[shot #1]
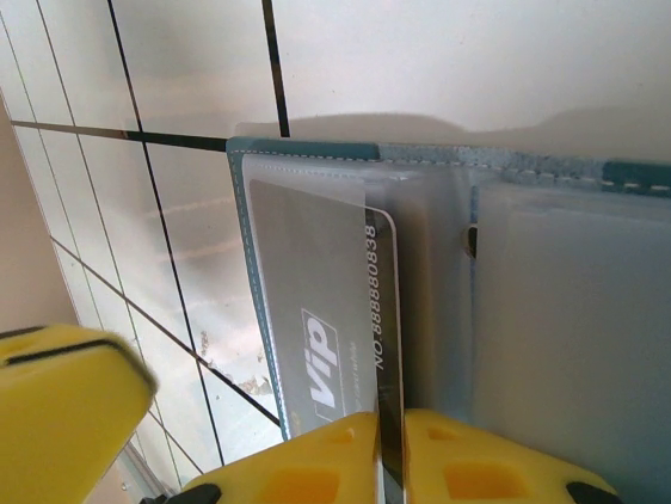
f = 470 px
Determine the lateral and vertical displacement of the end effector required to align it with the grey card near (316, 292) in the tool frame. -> Left: 16 millimeters, then up: 22 millimeters.
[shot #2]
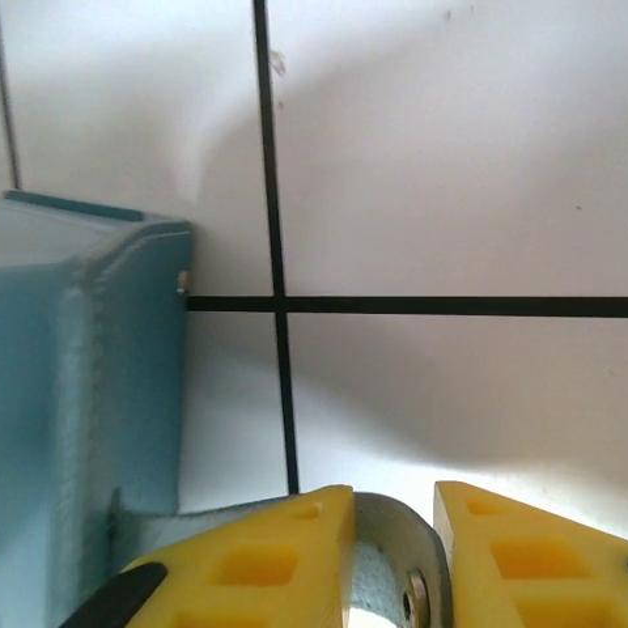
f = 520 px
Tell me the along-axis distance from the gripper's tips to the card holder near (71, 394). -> 19 millimeters.
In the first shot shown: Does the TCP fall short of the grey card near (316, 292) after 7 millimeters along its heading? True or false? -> True.
